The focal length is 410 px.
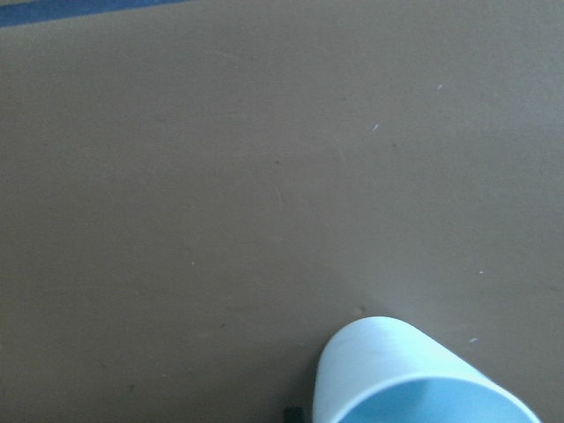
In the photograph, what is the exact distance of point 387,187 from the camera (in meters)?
0.197

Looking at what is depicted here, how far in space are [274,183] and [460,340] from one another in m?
0.120

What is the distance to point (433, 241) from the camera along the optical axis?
198mm

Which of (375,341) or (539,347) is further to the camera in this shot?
(539,347)

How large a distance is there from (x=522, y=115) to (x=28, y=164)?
23.9 cm

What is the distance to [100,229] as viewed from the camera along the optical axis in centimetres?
20.3

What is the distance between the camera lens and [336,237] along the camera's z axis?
20.0cm

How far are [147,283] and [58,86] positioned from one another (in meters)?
0.105

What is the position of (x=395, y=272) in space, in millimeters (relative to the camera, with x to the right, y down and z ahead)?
(55, 29, 200)

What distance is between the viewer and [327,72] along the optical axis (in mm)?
193

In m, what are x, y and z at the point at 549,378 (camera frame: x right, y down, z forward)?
(0.132, 0.082, 0.202)

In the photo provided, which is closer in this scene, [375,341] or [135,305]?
[375,341]

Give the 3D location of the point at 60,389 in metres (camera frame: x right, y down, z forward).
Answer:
(-0.114, 0.090, 0.210)

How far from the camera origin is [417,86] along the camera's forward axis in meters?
0.192

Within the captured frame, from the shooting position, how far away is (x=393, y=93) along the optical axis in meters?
0.193

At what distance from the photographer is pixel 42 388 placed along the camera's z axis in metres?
0.211

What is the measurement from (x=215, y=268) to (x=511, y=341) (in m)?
0.150

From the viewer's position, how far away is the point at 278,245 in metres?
0.201

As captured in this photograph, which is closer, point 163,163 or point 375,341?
point 375,341

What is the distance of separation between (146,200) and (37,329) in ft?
0.288

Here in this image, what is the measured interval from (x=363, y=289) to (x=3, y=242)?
7.13 inches
